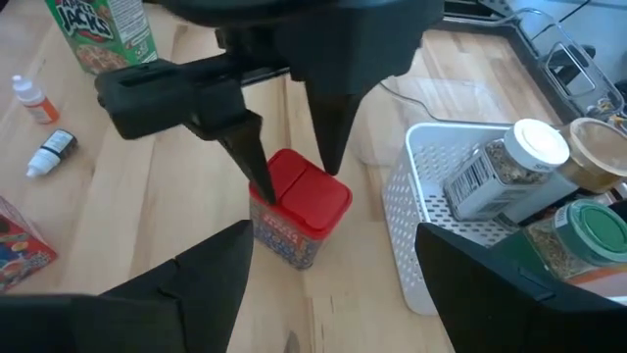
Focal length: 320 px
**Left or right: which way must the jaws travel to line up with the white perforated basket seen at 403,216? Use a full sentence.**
The lateral correction needed for the white perforated basket seen at 403,216 is to the right.

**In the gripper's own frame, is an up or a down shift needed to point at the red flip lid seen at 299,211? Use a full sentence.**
In gripper coordinates, the vertical direction toward the red flip lid seen at 299,211 is down.

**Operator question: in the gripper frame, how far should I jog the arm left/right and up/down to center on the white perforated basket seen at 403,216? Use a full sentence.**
To line the gripper up with the white perforated basket seen at 403,216 in its own frame, it should move 6.7 cm right and 6.8 cm down.

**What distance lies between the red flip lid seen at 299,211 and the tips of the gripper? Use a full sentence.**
The straight-line distance between the gripper tips and the red flip lid seen at 299,211 is 10.2 cm.

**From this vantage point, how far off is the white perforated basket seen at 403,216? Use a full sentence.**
From where the picture was taken, the white perforated basket seen at 403,216 is about 26.7 cm away.

